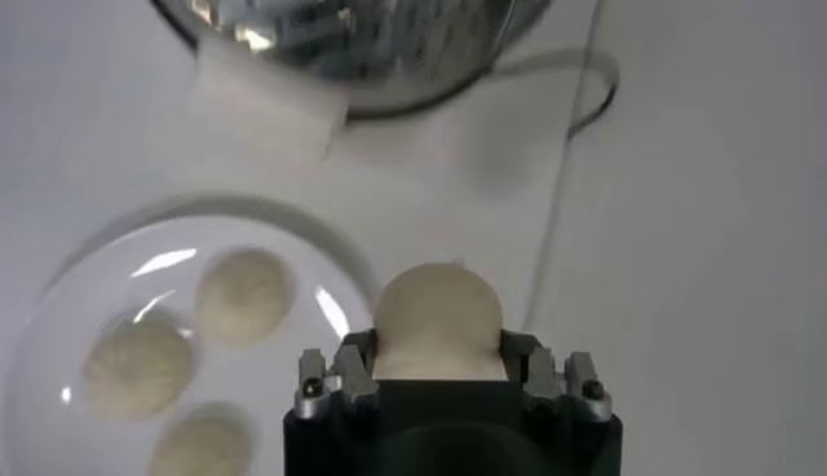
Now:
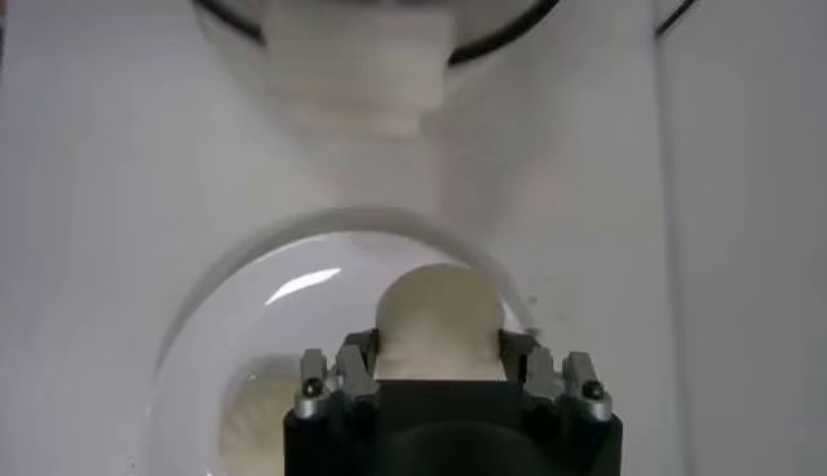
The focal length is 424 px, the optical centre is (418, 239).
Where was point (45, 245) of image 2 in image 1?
out of view
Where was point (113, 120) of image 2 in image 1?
[94, 60]
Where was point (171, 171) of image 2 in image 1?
[130, 127]
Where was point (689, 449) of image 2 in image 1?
out of view
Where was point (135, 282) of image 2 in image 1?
[51, 210]
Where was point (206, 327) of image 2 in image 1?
[101, 275]
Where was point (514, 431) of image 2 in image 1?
on the gripper
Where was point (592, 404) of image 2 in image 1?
on the gripper
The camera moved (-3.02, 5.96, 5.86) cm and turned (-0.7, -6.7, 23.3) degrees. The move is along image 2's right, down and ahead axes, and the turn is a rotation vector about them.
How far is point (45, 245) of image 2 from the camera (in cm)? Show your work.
Same point in image 1: out of view, so can't triangulate
Depth by eye ≈ 36.8 cm
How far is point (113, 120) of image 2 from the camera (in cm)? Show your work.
Same point in image 1: (94, 60)
Lens distortion: small
With the camera's turn undone = (94, 60) rotated by (0.7, 6.7, -23.3) degrees = (124, 191)
Disparity in y = 191 − 120 = 71 px
Pixels from centre = 191 − 239 = -48 px
Depth = (focal length × move down − pixels from centre × move ahead) ÷ disparity = (424 × 5.96 − (-48) × 5.86) ÷ 71 = (2527.04 − (-281.28)) ÷ 71 = 2808.32 ÷ 71 = 39.6 cm
